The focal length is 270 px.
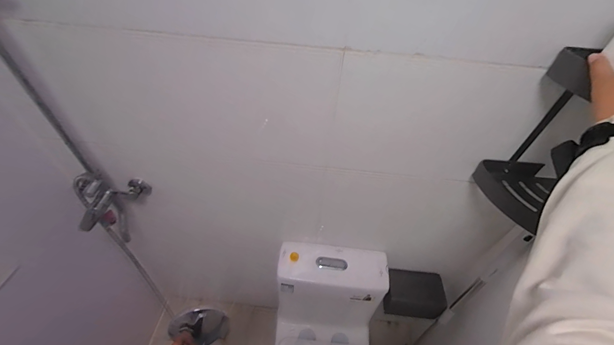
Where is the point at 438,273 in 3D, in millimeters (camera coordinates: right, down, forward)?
(506, 389, 1048)

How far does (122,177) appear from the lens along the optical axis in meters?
0.804

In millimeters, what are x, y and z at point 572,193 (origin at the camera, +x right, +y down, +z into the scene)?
(281, 22, 289)

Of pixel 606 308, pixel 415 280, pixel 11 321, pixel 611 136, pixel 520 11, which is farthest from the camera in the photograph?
pixel 415 280

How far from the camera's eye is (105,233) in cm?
86.0

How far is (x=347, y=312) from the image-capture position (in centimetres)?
114.5

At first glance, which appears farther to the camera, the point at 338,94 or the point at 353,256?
the point at 353,256

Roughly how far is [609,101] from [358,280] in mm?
789

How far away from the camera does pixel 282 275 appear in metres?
0.935

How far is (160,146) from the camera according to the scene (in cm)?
88.4

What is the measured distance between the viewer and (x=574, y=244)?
0.871ft

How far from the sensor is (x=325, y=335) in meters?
1.123

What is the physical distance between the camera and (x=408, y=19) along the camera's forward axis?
0.470 metres

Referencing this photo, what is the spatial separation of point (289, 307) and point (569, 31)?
1184 mm

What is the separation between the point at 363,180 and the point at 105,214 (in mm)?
739

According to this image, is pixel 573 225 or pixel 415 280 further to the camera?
pixel 415 280

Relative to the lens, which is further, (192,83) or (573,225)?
(192,83)

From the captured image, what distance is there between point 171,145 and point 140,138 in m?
0.096

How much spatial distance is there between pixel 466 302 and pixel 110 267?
1.219 meters

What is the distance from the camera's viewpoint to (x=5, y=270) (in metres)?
0.689

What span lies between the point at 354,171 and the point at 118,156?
679mm

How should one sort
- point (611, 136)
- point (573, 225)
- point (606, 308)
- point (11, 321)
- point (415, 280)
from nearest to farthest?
point (606, 308) → point (573, 225) → point (611, 136) → point (11, 321) → point (415, 280)

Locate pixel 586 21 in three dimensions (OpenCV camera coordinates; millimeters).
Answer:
(437, -236, 427)
